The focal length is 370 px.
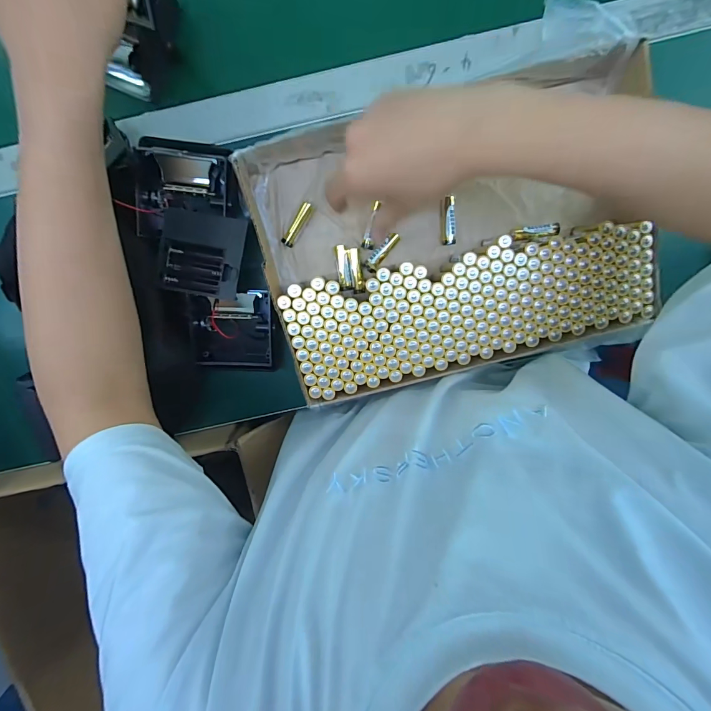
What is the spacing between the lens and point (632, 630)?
0.527ft

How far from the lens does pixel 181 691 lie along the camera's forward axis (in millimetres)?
191

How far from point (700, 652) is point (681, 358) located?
0.170 meters

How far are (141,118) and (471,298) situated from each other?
372 millimetres

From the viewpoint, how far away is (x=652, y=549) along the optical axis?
179mm

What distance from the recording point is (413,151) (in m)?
0.253

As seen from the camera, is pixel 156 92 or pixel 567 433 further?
pixel 156 92

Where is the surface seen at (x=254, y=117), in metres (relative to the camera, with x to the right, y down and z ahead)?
(-0.102, -0.239, 0.367)

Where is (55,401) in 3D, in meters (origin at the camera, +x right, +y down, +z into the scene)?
(-0.233, 0.036, 0.284)

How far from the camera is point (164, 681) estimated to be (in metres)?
0.194

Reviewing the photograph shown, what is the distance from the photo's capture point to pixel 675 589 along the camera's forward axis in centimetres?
16.7

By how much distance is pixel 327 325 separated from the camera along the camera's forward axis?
1.225ft

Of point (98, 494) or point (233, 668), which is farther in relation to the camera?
point (98, 494)

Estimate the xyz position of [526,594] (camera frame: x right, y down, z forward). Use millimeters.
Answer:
(81, 114, 174)

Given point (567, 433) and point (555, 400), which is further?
point (555, 400)

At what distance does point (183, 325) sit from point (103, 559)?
8.72 inches

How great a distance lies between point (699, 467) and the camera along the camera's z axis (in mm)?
203

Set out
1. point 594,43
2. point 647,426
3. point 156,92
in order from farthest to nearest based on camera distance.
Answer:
point 156,92, point 594,43, point 647,426

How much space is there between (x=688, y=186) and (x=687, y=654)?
1.002 ft

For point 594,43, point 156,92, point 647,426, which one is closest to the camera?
point 647,426

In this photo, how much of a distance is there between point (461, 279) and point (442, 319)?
0.043 m

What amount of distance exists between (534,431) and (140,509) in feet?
0.895

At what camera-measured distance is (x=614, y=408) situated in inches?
10.26
